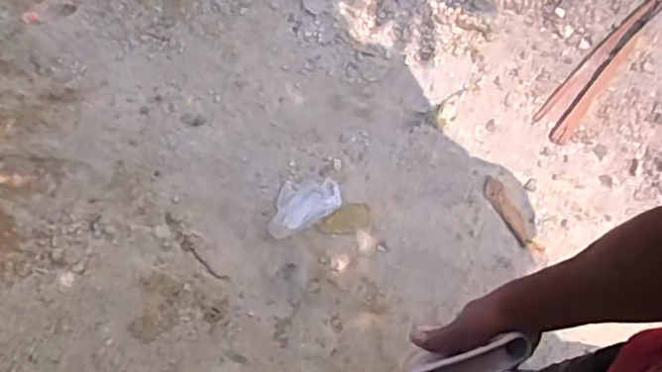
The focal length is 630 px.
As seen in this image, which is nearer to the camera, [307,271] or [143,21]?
[307,271]

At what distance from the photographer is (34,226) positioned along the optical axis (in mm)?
1485

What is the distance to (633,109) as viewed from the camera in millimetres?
1665

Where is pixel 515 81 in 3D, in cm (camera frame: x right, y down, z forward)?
(48.8, -27.6, 166.9)

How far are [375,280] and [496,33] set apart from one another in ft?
2.46

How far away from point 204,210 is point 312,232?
27.0cm

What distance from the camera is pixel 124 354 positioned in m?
1.38

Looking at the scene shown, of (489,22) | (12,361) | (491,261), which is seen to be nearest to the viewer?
(12,361)

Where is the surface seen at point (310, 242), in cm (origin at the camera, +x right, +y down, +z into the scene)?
(-4.8, 13.6, 150.6)

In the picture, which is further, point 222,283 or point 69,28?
point 69,28

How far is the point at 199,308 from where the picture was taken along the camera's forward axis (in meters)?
1.44

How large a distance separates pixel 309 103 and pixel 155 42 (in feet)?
1.45

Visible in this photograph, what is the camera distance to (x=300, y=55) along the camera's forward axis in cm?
167.3

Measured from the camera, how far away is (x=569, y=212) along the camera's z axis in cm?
158.7

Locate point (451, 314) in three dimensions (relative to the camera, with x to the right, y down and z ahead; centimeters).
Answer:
(28.1, 29.9, 147.5)

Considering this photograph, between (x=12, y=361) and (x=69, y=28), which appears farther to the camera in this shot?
(x=69, y=28)

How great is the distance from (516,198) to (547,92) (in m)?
0.30

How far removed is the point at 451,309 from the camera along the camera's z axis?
4.848ft

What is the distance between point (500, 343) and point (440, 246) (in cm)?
84.7

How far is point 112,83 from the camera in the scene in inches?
64.82

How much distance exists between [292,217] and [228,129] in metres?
0.30

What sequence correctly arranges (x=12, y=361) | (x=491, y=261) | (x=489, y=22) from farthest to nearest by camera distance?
(x=489, y=22), (x=491, y=261), (x=12, y=361)

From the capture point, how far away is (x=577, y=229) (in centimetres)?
156.6
